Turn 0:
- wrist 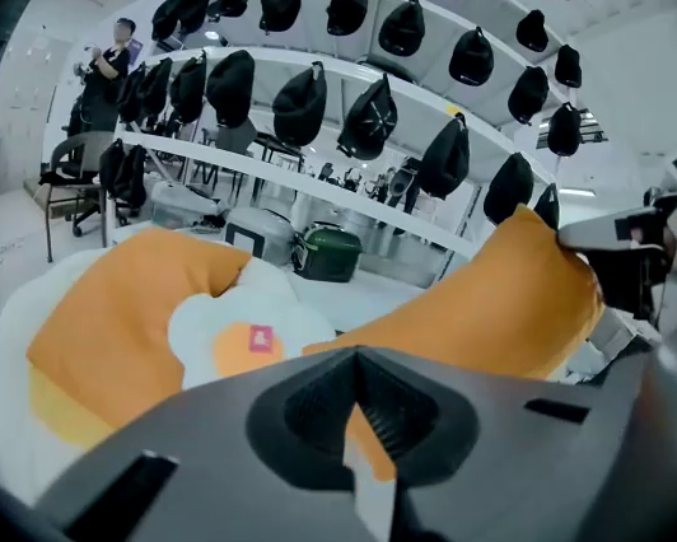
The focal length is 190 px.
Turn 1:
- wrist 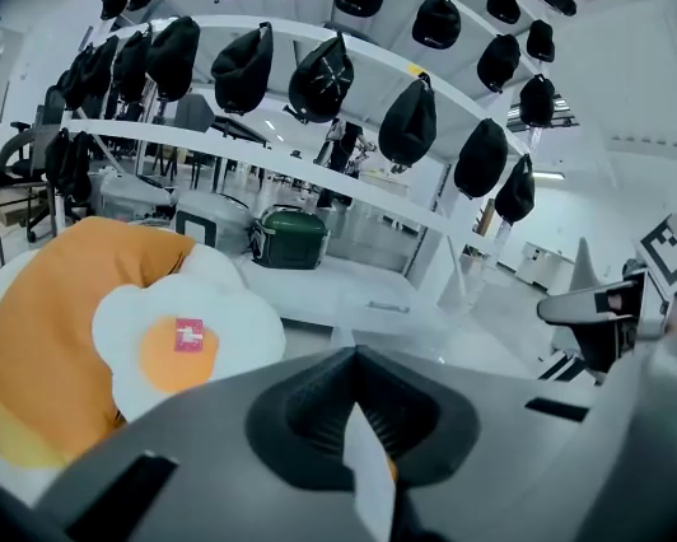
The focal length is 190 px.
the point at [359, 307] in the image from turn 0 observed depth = 84.5 centimetres.
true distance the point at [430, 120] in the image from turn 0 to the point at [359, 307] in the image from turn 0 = 80.1 centimetres.
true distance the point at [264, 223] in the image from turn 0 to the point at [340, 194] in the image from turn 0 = 43.0 centimetres.
